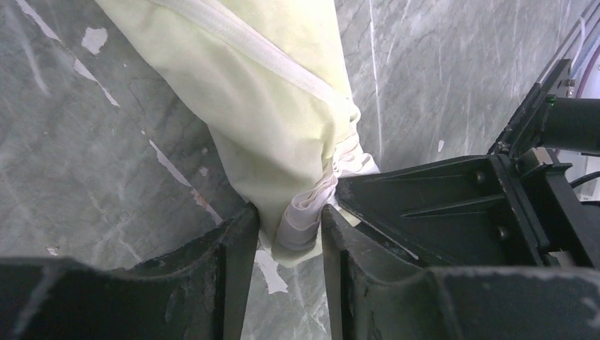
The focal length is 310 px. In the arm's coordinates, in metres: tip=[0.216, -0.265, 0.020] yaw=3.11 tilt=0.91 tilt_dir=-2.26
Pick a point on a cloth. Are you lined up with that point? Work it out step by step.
Cloth: pixel (246, 56)
Spot straight below the gripper: (286, 207)
Offset right in the picture ≈ -0.021 m
Offset up in the picture ≈ 0.068 m
Picture right, in the arm's axes = (cos(yaw), sin(yaw)) = (cos(3.11), sin(3.11)) = (-1.000, 0.032)
Picture up, in the arm's axes = (-sin(yaw), cos(yaw)) = (-0.032, -1.000)
Move = offset right × picture right + offset up × picture up = -0.021 × (-1.000, 0.032) + 0.068 × (-0.032, -1.000) = (0.019, -0.069) m
Goal = tip + move = (0.216, -0.265) + (0.019, -0.069) = (0.235, -0.334) m
Length of the move = √(0.019² + (-0.069)²) = 0.072 m
Lined up (within 0.02 m)? 0.072 ≥ 0.02, so no
